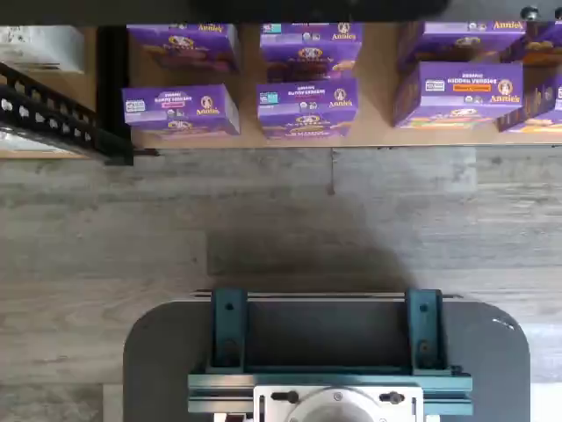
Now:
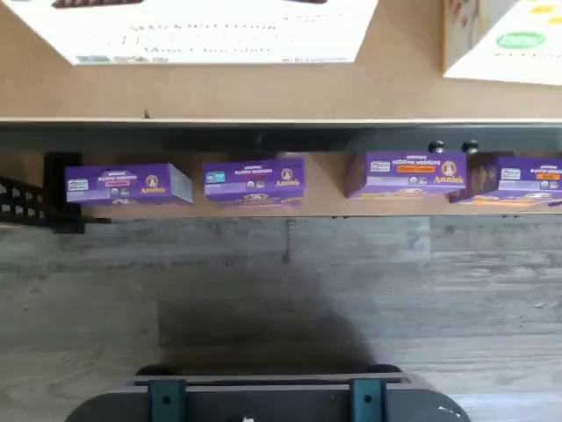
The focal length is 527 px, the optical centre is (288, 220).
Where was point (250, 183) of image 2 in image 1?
[303, 104]
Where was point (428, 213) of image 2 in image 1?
[475, 142]
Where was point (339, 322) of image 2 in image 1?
[382, 253]
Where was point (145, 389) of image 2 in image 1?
[207, 298]
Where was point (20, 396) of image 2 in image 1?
[76, 321]
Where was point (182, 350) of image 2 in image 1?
[229, 278]
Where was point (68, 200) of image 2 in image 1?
[126, 121]
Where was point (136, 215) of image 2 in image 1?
[184, 146]
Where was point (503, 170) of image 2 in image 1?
[560, 89]
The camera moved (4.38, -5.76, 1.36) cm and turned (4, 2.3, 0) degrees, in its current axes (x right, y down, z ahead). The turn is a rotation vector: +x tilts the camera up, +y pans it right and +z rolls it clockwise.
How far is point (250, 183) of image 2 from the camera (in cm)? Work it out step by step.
Match in image 1: (303, 104)
Lens distortion: small
Corrected for the turn = (303, 104) rotated by (-4, -2.3, 0) degrees = (282, 142)
Shift in y = 142 − 183 = -41 px
Pixels from centre = 142 − 220 = -78 px
Depth = (focal length × move down − pixels from centre × move ahead) ÷ shift = (527 × (-5.76) − (-78) × 1.36) ÷ (-41) = (-3035.52 − (-106.08)) ÷ (-41) = -2929.44 ÷ (-41) = 71.4 cm
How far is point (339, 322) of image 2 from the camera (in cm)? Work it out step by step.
Match in image 1: (382, 253)
Lens distortion: small
Corrected for the turn = (382, 253) rotated by (-4, -2.3, 0) degrees = (361, 290)
Shift in y = 290 − 322 = -32 px
Pixels from centre = 290 − 220 = 70 px
Depth = (focal length × move down − pixels from centre × move ahead) ÷ shift = (527 × (-5.76) − 70 × 1.36) ÷ (-32) = (-3035.52 − 95.2) ÷ (-32) = -3130.72 ÷ (-32) = 97.8 cm
